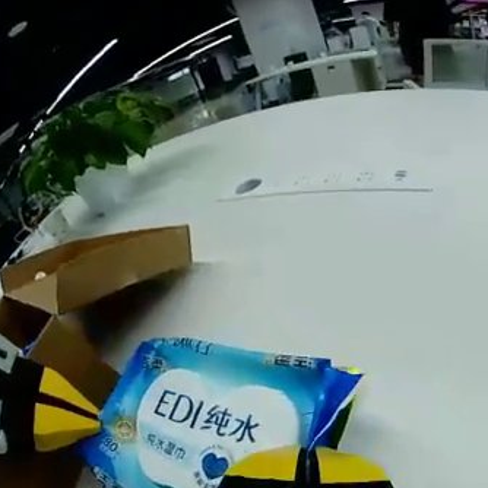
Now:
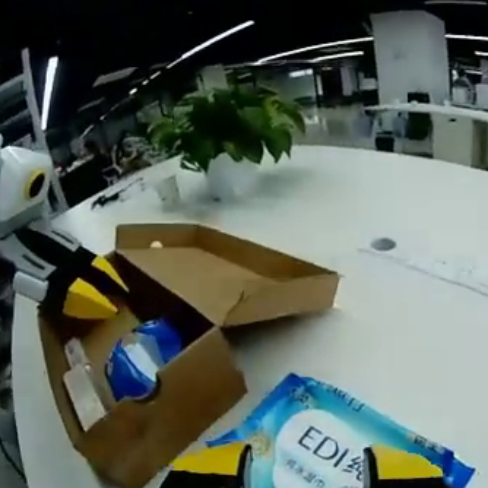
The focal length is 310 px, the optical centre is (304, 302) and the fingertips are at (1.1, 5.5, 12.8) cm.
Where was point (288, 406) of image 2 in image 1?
[146, 378]
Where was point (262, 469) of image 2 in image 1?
[132, 455]
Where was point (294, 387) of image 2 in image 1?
[145, 355]
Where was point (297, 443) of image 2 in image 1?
[153, 413]
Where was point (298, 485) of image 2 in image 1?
[161, 461]
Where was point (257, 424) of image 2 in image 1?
[119, 407]
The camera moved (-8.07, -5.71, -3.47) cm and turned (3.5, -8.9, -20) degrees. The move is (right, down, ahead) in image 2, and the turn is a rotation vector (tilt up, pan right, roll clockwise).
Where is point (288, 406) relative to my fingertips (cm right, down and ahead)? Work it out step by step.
In image 1: (146, 378)
Lens distortion: too large to triangulate
Estimated depth ≈ 23.7 cm
Right of the camera ≈ -1.3 cm
Down from the camera ≈ 8.3 cm
Offset = (right, down, depth) - fingertips = (-1.3, 8.3, 23.7) - (1.1, 5.5, 12.8) = (-2.4, 2.8, 10.9) cm
Between the fingers? no
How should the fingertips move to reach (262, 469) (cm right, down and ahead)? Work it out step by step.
In image 1: (132, 455)
Lens distortion: too large to triangulate
Estimated depth ≈ 20.0 cm
Right of the camera ≈ -3.1 cm
Down from the camera ≈ 12.1 cm
Offset = (right, down, depth) - fingertips = (-3.1, 12.1, 20.0) - (1.1, 5.5, 12.8) = (-4.2, 6.6, 7.2) cm
Between the fingers? no
